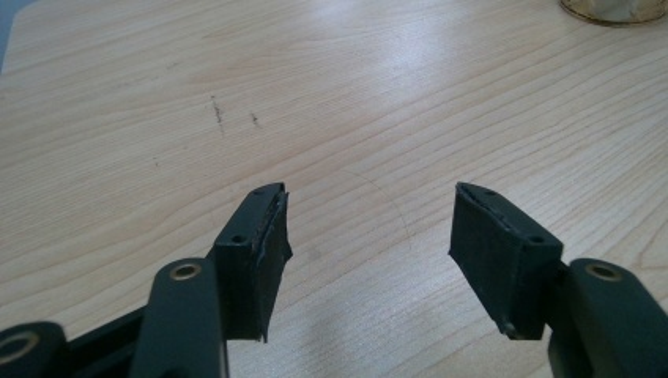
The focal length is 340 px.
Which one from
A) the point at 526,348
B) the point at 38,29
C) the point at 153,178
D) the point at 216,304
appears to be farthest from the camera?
the point at 38,29

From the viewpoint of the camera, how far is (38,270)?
167 millimetres

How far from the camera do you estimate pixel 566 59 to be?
0.216 metres

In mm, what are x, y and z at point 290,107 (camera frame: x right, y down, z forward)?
(-28, -51, 216)

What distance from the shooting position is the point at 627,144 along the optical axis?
0.174m

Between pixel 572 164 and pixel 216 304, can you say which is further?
pixel 572 164

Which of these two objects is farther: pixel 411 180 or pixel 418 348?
pixel 411 180

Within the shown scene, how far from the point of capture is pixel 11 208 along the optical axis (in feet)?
0.628

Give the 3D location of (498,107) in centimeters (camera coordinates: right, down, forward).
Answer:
(9.5, -4.7, 19.8)

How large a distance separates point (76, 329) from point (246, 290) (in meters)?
0.125

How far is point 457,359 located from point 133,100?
252mm

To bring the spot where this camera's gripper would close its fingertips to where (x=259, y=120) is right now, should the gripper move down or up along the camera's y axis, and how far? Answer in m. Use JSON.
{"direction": "up", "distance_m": 0.050}

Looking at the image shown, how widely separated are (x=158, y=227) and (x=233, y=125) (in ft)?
0.249

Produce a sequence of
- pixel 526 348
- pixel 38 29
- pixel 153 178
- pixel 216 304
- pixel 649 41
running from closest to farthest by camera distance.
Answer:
pixel 216 304
pixel 526 348
pixel 153 178
pixel 649 41
pixel 38 29

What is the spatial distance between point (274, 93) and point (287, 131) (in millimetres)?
37

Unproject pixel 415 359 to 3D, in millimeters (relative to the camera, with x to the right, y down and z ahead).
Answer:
(30, 64, 127)

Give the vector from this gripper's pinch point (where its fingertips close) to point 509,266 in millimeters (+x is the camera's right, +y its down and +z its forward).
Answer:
(28, 9, -40)

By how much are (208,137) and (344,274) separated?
12.2 centimetres

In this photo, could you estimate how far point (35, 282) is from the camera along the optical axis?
163 mm

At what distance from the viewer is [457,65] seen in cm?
22.3

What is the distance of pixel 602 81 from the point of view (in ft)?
0.662

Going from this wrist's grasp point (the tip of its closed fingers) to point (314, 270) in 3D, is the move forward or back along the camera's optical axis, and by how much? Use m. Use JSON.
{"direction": "forward", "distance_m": 0.039}

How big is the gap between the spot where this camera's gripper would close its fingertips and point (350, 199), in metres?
0.058

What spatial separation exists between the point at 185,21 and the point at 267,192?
0.888 feet

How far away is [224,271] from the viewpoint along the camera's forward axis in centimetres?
7.3

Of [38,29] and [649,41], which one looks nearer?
[649,41]

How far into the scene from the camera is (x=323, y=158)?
0.189 metres
